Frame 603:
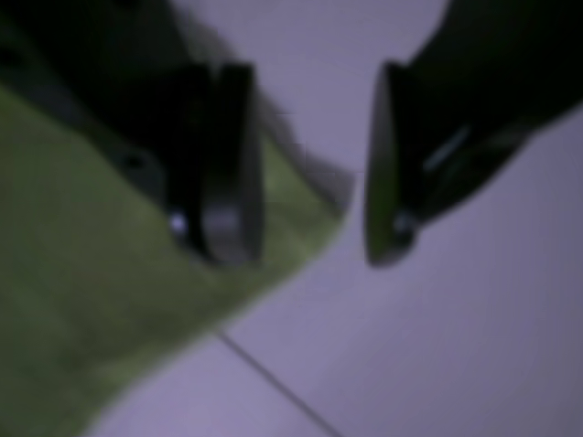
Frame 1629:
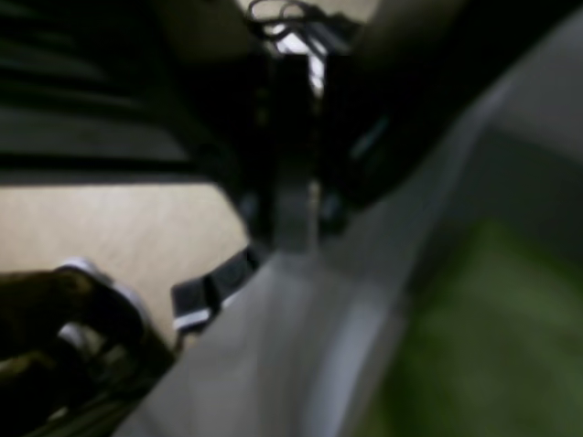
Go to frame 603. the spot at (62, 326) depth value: 17.9 cm
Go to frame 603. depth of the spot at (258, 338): 20.0 cm
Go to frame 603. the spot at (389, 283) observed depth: 21.3 cm
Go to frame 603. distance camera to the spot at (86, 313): 18.0 cm
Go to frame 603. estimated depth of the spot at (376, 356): 21.9 cm
